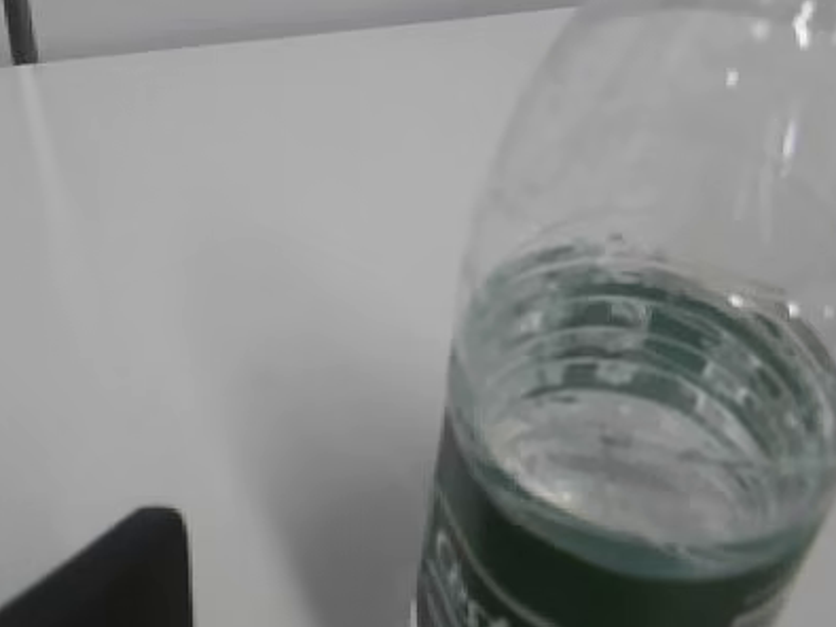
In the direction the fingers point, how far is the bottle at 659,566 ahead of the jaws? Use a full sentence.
Along where the gripper points, the separation between its tips and the bottle at 659,566 is 6 mm.
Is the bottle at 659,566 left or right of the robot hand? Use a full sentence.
For alignment with the bottle at 659,566, the direction of travel is right.
